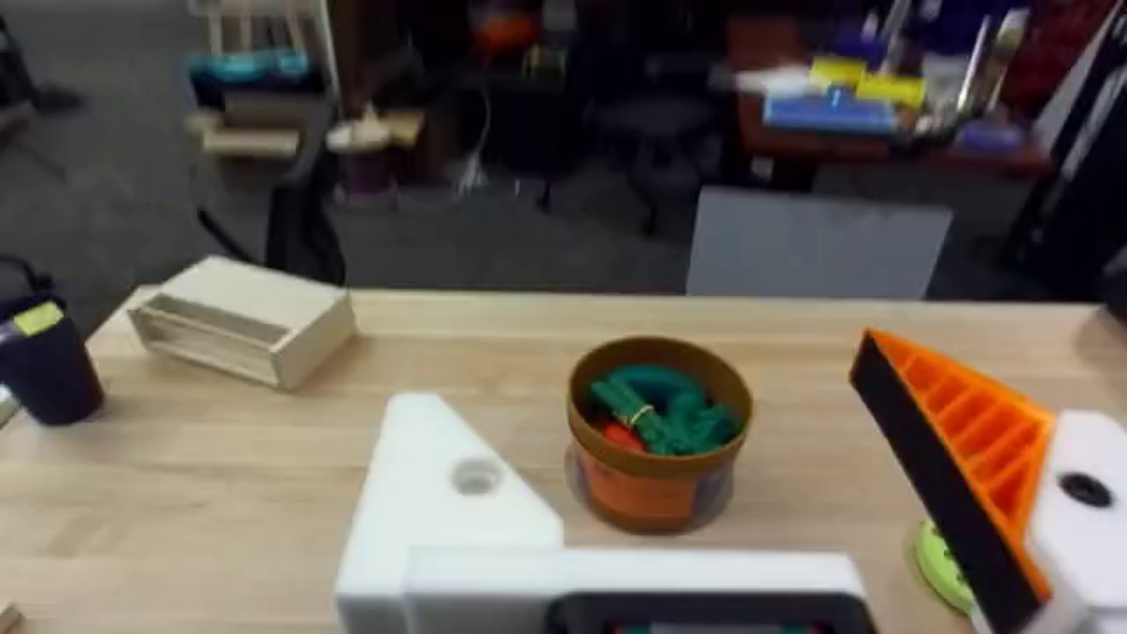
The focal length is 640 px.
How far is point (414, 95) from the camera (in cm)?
310.9
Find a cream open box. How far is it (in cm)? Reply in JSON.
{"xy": [238, 321], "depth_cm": 63.3}
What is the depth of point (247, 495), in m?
0.518
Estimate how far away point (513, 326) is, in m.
0.707
